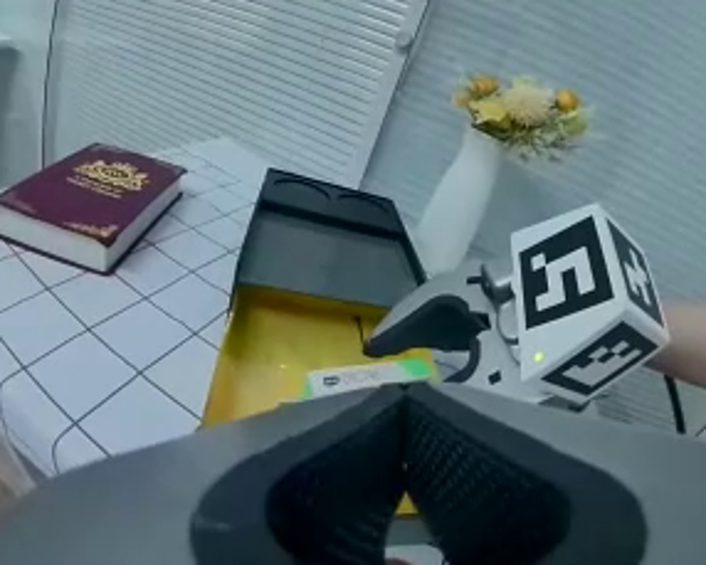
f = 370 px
- How far does the camera sit from the surface at [60, 366]?
- Approximately 272 millimetres.
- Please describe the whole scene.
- A gripper's dark jaws are in the foreground, facing a table with a white cloth marked by a dark grid. On and around the table are a thick book, a black and yellow open container, a small white and green box, and a white vase of flowers. A second gripper with a black and white marker cube reaches in from the right, in front of pale slatted panels.
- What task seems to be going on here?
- Handling a small box at a tray
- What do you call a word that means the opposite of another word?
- An antonym
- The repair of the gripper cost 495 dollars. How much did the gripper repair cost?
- The gripper repair cost 495 dollars.
- So how far away from us is the surface at [378, 230] in this picture?
- Looks like 488 millimetres.
- Which is closer to the camera if you compare the surface at [183, 280] and the surface at [171, 80]?
- The surface at [183, 280] is nearer the lens.
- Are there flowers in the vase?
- Yes, there are
- How far away does the maroon book at [90, 201] sit from the point where this was shot?
- 376 millimetres from the camera.
